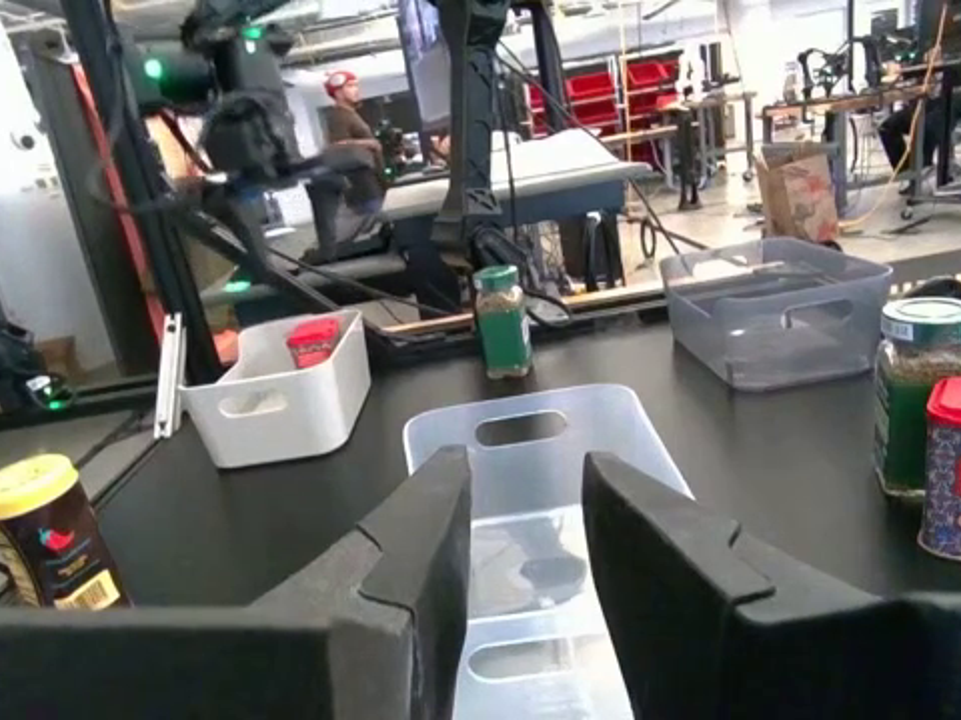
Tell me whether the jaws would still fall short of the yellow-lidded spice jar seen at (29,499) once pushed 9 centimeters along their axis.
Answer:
yes
